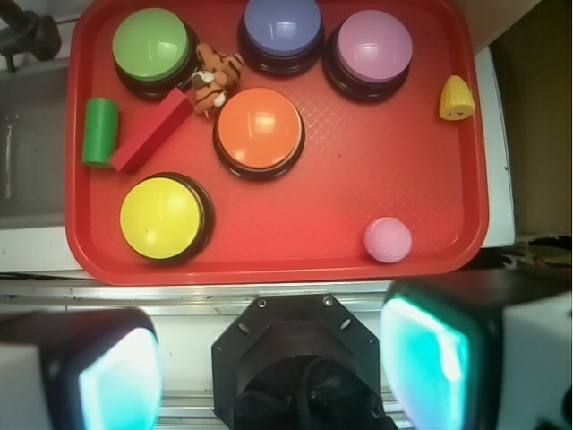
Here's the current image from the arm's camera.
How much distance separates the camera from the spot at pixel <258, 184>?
0.284 meters
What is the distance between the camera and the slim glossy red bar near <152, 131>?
0.257 meters
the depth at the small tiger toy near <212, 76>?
0.258 meters
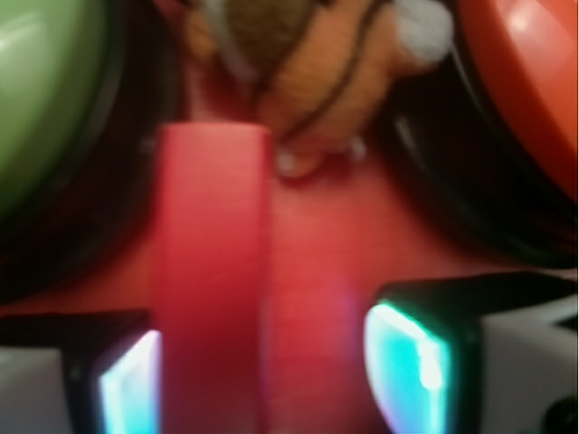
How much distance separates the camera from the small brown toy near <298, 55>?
0.041 meters
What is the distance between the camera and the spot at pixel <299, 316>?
0.064 meters
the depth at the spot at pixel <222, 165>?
0.038 meters
